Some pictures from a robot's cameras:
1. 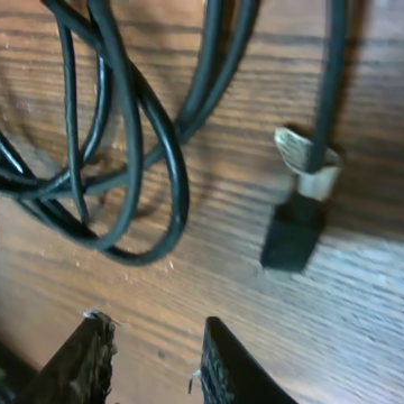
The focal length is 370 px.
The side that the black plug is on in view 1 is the right.
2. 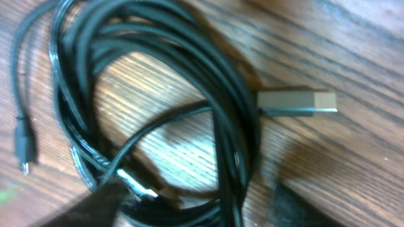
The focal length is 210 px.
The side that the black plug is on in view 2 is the left.
